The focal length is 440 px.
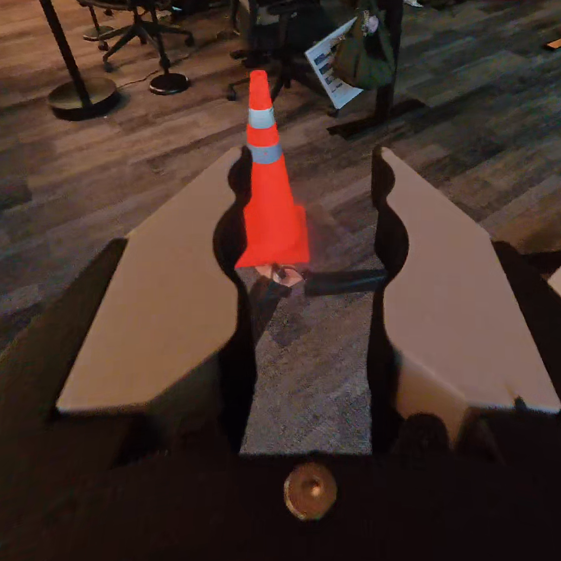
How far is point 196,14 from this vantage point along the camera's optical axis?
3394 mm

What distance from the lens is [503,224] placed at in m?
1.72

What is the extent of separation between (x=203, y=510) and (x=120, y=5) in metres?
3.13

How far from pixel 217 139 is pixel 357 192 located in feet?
2.72

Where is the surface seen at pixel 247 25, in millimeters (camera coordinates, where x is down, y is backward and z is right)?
(-1237, -1931, -168)

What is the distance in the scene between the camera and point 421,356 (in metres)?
0.07

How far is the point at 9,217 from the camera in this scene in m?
1.94

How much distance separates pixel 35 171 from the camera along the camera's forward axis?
6.960ft

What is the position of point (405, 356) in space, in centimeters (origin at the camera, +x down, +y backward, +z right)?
(1.1, -7.2, 2.0)

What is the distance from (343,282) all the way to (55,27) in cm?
198.1

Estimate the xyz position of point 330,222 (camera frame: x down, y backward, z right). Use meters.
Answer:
(-0.255, -1.794, 0.208)

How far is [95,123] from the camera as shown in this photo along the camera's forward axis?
93.30 inches

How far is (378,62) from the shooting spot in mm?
1680

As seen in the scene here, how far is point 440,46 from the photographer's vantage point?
281.7 cm

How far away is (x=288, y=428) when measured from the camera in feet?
4.33
